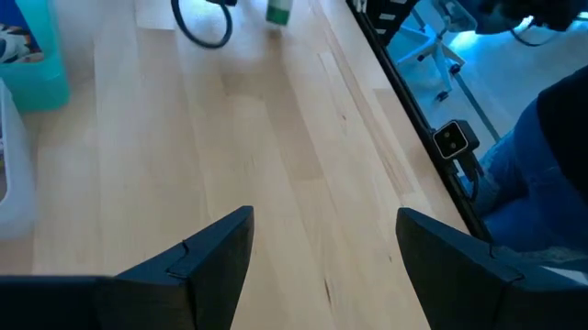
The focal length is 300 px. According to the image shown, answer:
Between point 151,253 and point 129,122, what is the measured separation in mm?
144

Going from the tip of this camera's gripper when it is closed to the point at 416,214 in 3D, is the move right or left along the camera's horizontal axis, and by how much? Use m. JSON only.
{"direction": "right", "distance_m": 0.029}

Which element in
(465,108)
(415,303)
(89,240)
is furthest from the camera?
(465,108)

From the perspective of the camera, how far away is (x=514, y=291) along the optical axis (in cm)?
5.5

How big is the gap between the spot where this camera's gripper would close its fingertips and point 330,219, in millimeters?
235

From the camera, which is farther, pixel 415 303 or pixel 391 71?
pixel 391 71

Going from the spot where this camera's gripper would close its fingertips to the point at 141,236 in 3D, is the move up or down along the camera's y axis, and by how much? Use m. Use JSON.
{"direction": "down", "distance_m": 0.044}

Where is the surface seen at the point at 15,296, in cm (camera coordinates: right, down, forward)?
(-3.4, 1.5, 3.5)

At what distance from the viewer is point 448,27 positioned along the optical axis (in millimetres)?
1690

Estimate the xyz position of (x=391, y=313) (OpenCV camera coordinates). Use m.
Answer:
(0.100, 0.153, 0.310)

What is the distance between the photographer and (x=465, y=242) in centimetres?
7.6

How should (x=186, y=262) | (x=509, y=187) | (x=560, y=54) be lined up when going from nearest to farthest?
(x=186, y=262) < (x=509, y=187) < (x=560, y=54)

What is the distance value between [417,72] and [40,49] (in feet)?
6.899

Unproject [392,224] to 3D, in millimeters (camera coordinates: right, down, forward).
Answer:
(118, 69, 365)

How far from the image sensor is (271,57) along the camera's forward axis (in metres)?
0.436

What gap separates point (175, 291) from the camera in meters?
0.053

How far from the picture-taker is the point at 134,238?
0.266 meters

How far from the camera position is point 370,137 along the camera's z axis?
42.3 centimetres

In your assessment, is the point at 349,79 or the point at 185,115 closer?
the point at 185,115

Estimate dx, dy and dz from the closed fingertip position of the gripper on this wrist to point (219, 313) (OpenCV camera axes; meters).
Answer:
(-0.030, 0.018, -0.035)

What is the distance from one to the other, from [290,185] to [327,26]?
0.327 m

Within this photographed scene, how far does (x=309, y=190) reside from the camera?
34.9cm

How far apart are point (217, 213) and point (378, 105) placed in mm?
300

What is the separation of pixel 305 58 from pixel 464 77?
2200 millimetres

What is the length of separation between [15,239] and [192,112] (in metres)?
0.196

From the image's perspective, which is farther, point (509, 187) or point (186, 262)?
point (509, 187)

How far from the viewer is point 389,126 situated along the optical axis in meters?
0.447
